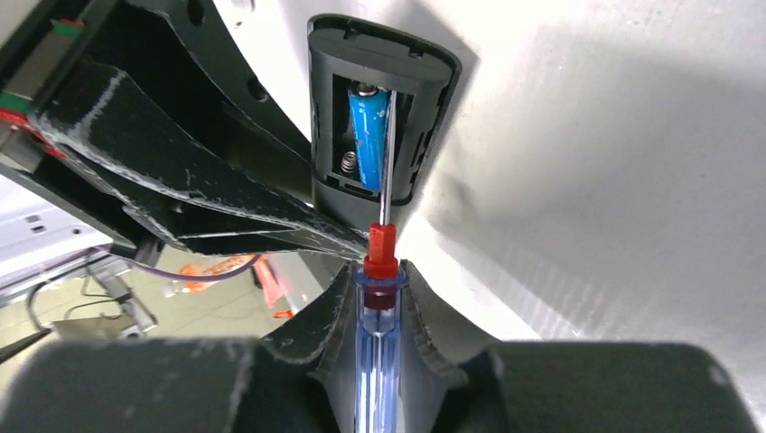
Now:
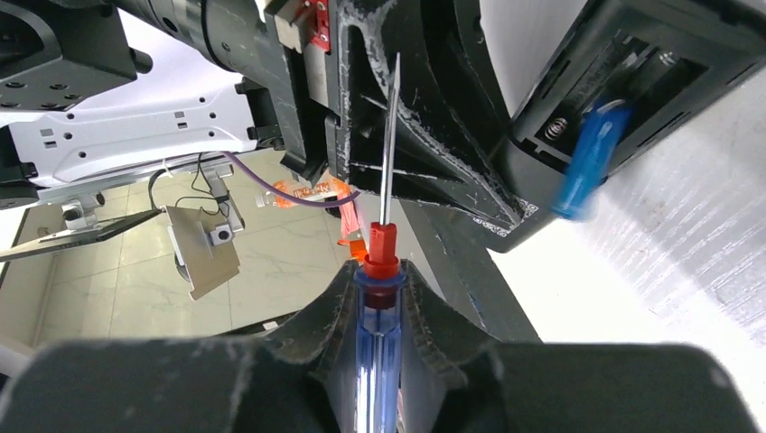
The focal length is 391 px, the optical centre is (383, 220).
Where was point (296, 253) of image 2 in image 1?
hidden
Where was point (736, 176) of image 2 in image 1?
[480, 175]
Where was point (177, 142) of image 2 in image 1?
[39, 247]
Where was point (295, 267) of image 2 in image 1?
hidden
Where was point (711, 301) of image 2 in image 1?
[507, 284]
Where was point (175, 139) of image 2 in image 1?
[36, 244]
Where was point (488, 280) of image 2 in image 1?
hidden
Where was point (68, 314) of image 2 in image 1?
out of view
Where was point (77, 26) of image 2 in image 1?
out of view
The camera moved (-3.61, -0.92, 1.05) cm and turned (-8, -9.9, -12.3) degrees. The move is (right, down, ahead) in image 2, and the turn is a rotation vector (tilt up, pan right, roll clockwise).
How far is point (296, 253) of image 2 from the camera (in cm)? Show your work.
In image 1: hidden, so can't triangulate
Depth ≈ 297.7 cm
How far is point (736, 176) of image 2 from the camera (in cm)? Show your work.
In image 1: (480, 175)
Lens distortion: small
With the camera's turn undone = (480, 175) rotated by (8, 9.9, 12.3) degrees = (573, 146)
Disparity in x = 573 - 736 = -163 px
Pixels from centre = 573 - 383 = 190 px
Depth = (focal length · move right - pixels from centre · move ahead) / disparity = (391 · (-3.61) - 190 · 1.05) / (-163) = (-1411.51 - 199.5) / (-163) = -1611.01 / (-163) = 9.9 cm
